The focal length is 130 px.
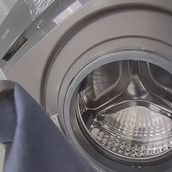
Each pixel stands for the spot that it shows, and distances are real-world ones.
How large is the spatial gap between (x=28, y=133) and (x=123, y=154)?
1.313 feet

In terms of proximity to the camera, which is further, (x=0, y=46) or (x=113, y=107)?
(x=113, y=107)

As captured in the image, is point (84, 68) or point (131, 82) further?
point (131, 82)

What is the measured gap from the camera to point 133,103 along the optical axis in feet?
1.85

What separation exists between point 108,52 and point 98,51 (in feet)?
0.07

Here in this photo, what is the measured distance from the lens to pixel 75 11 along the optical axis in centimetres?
24.6

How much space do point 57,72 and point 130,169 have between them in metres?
0.33

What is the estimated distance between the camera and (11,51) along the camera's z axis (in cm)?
33.2

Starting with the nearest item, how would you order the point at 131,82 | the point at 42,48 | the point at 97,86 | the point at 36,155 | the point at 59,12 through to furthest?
the point at 36,155, the point at 59,12, the point at 42,48, the point at 131,82, the point at 97,86

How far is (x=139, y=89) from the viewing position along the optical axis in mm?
534

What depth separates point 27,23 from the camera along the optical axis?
0.28 metres

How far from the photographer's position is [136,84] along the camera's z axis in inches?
20.94

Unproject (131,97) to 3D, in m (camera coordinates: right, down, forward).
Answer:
(0.185, 0.040, 0.560)

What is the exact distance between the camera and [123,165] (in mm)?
358

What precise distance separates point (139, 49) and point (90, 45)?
9.0cm

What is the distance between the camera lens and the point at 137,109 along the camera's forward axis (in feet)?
1.84

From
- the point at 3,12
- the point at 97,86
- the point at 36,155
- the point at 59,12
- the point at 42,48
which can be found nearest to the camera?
the point at 36,155

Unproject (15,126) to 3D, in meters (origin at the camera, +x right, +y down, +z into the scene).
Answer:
(-0.055, 0.031, 0.091)

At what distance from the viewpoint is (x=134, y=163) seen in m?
0.36

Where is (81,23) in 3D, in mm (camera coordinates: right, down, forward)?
(-3, -118, 257)

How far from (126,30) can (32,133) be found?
0.23 meters

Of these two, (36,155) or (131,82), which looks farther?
(131,82)

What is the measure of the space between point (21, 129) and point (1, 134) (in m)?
0.02
